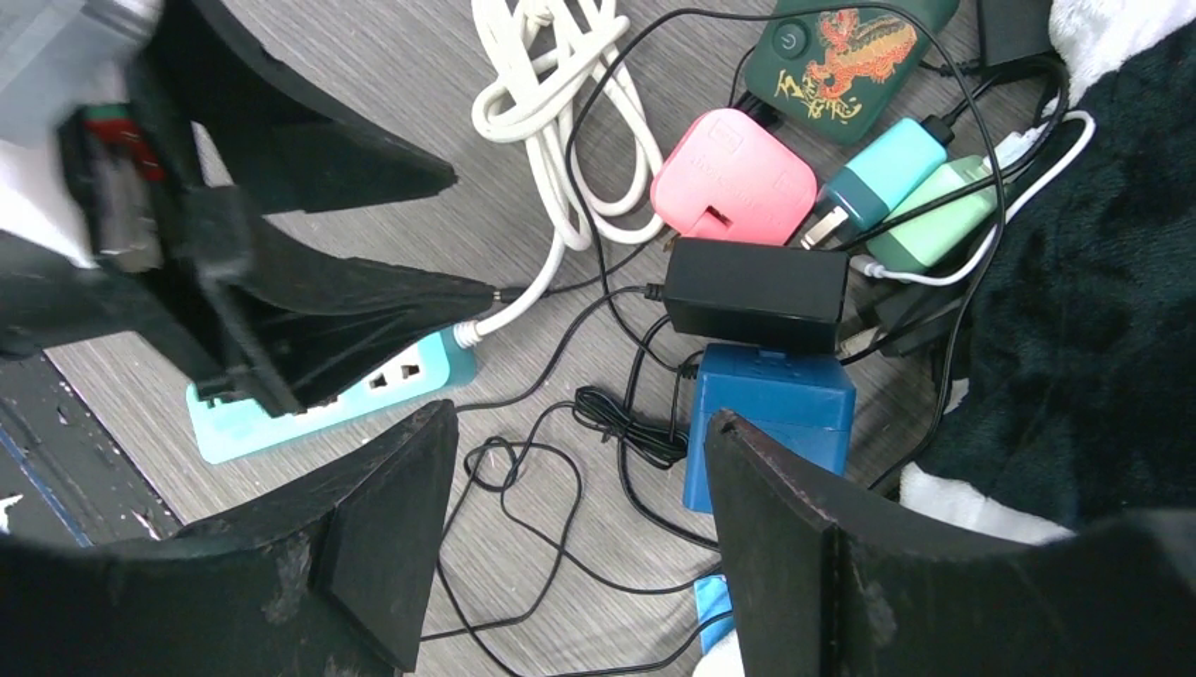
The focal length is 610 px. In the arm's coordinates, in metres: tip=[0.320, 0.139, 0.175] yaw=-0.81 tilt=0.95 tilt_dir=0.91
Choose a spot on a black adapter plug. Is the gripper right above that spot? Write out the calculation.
Black adapter plug: at (755, 294)
Going straight down, the gripper lands at: (648, 400)
Gap right in the picture ≈ 0.048 m
Gap up in the picture ≈ 0.044 m
Picture right, in the arm's axes = (cos(yaw), sin(yaw)) = (cos(-0.81), sin(-0.81)) = (0.689, -0.724)
Picture up, in the arm's axes = (-sin(yaw), cos(yaw)) = (0.724, 0.689)
Move = gap right * picture right + gap up * picture up = 0.048 * (0.689, -0.724) + 0.044 * (0.724, 0.689) = (0.065, -0.004) m
Goal = tip + move = (0.320, 0.139) + (0.065, -0.004) = (0.385, 0.135) m
Length of the move = sqrt(0.065^2 + (-0.004)^2) = 0.065 m
Lined up (within 0.02 m)? 0.065 >= 0.02, so no
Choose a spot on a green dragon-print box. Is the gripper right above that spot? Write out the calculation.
Green dragon-print box: at (846, 57)
Going straight down, the gripper lands at: (648, 400)
Gap right in the picture ≈ 0.084 m
Gap up in the picture ≈ 0.132 m
Picture right, in the arm's axes = (cos(yaw), sin(yaw)) = (cos(-0.81), sin(-0.81)) = (0.689, -0.724)
Picture up, in the arm's axes = (-sin(yaw), cos(yaw)) = (0.724, 0.689)
Move = gap right * picture right + gap up * picture up = 0.084 * (0.689, -0.724) + 0.132 * (0.724, 0.689) = (0.153, 0.030) m
Goal = tip + move = (0.320, 0.139) + (0.153, 0.030) = (0.473, 0.169) m
Length of the move = sqrt(0.153^2 + 0.030^2) = 0.156 m
Lined up (within 0.02 m)? 0.156 >= 0.02, so no
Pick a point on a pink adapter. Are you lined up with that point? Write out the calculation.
Pink adapter: at (731, 178)
Going straight down, the gripper lands at: (648, 400)
Gap right in the picture ≈ 0.041 m
Gap up in the picture ≈ 0.099 m
Picture right, in the arm's axes = (cos(yaw), sin(yaw)) = (cos(-0.81), sin(-0.81)) = (0.689, -0.724)
Picture up, in the arm's axes = (-sin(yaw), cos(yaw)) = (0.724, 0.689)
Move = gap right * picture right + gap up * picture up = 0.041 * (0.689, -0.724) + 0.099 * (0.724, 0.689) = (0.100, 0.039) m
Goal = tip + move = (0.320, 0.139) + (0.100, 0.039) = (0.420, 0.178) m
Length of the move = sqrt(0.100^2 + 0.039^2) = 0.107 m
Lined up (within 0.02 m)? 0.107 >= 0.02, so no
